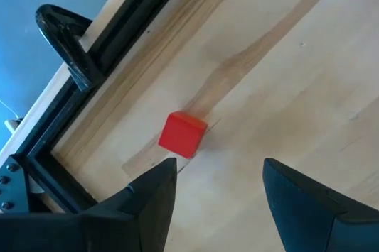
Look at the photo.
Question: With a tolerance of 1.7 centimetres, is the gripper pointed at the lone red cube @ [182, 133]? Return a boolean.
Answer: false

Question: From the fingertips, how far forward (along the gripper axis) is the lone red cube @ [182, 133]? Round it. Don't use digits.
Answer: eight centimetres

